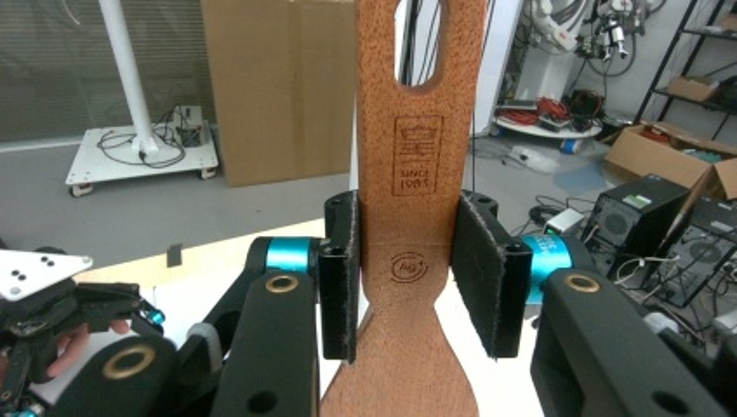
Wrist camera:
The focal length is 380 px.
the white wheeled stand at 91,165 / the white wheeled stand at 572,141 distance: 2.962 m
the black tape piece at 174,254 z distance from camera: 0.611 m
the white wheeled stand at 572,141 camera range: 2.705 m
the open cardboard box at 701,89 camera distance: 2.387 m
